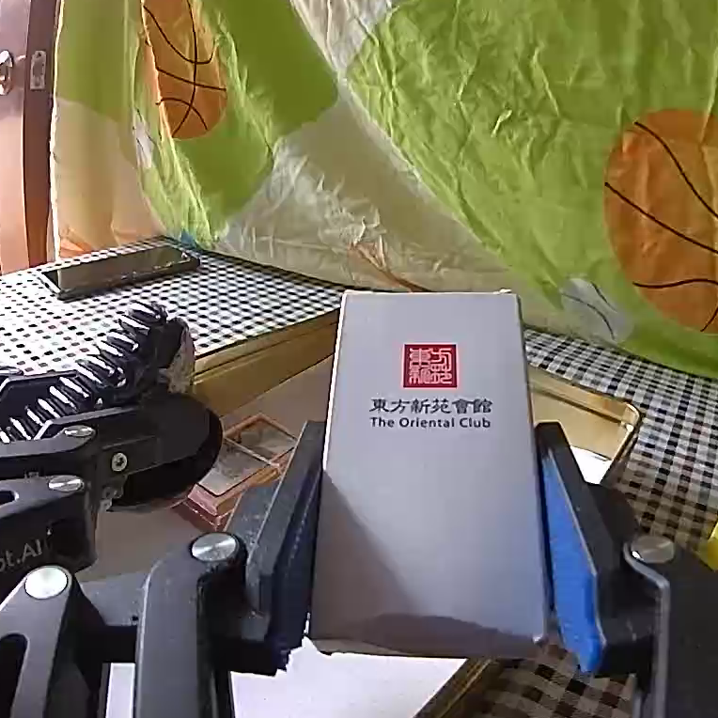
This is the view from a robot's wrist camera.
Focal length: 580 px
### Would the dark phone be in the half of this photo touching the neighbouring image if the neighbour went on the right?
no

### Swinging the camera right or left: which one points it more at the dark phone?
left

### If the two objects were actually the same size, which would look bigger in the image, the dark phone or the red logo?
the red logo

